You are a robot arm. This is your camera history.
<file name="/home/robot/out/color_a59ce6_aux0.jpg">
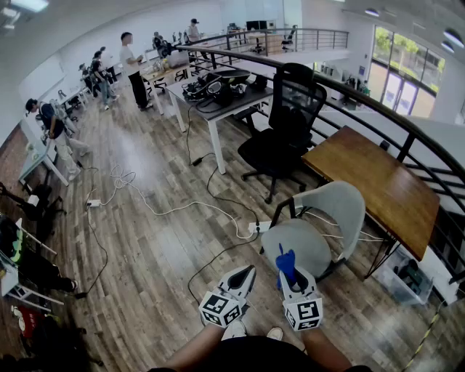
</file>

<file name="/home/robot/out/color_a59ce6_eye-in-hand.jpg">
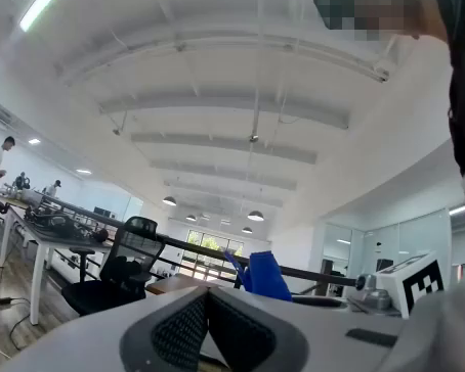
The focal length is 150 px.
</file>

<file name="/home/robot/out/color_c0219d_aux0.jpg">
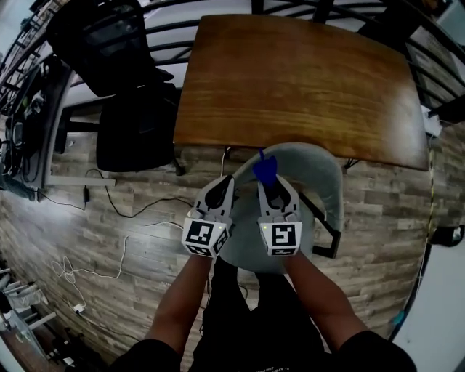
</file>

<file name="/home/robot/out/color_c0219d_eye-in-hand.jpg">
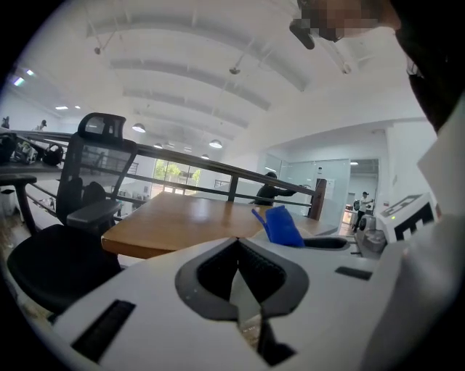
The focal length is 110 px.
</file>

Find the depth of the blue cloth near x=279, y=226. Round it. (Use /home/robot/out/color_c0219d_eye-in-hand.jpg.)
14 cm.
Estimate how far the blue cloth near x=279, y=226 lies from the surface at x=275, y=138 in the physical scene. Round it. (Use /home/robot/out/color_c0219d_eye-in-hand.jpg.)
318 cm or so.
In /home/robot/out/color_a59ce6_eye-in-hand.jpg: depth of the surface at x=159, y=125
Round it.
The surface at x=159, y=125 sits about 378 cm away.
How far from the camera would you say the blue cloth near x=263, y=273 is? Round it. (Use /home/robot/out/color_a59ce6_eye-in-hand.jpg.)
About 16 cm from the camera.
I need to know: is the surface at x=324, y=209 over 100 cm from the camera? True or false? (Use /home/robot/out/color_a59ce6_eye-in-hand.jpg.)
true
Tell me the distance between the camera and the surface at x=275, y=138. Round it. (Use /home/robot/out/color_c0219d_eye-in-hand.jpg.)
280 cm, roughly.
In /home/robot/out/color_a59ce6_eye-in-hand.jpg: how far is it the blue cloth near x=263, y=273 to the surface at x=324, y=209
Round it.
About 344 cm, straight-line.
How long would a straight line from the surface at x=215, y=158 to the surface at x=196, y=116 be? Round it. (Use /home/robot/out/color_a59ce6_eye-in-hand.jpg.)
roughly 161 cm
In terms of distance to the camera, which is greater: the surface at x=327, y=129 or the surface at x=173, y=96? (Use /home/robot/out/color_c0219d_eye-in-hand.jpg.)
the surface at x=173, y=96
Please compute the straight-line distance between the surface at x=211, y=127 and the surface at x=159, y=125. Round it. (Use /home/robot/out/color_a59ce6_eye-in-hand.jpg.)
The distance is about 141 cm.
